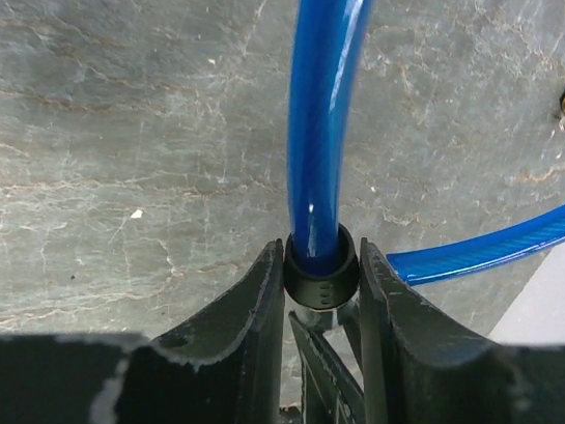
In terms of depth, which comes first from the camera: pixel <518, 102> or pixel <68, 229>? Tell me briefly. -> Going with pixel <68, 229>.
What is the direct line distance between pixel <162, 12> and pixel <440, 87>? Tell me briefly. -> Close to 177mm.
Estimate the distance from the camera to pixel <162, 12>. Tell me briefly. -> Roughly 165mm from the viewpoint.
